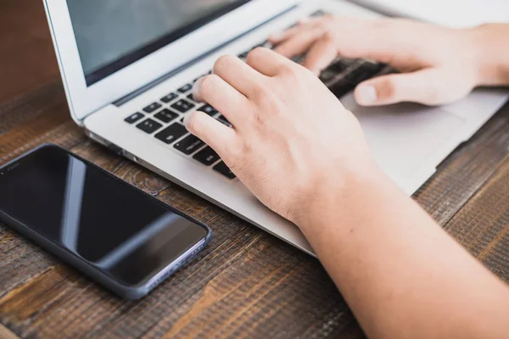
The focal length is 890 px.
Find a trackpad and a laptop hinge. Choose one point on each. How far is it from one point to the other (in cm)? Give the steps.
Trackpad: at (405, 135), depth ≈ 72.9 cm
Laptop hinge: at (192, 63), depth ≈ 80.4 cm
Difference across the image ≈ 19.2 cm
Depth difference = 80.4 - 72.9 = 7.5 cm
Straight-line distance = √(difference across the image² + depth difference²) = √(19.2² + 7.5²) = 20.6 cm
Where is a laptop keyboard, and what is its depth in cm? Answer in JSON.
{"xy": [182, 102], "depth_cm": 74.5}
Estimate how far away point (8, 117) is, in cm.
76.3
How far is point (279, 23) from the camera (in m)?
0.86
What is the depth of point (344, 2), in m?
0.92
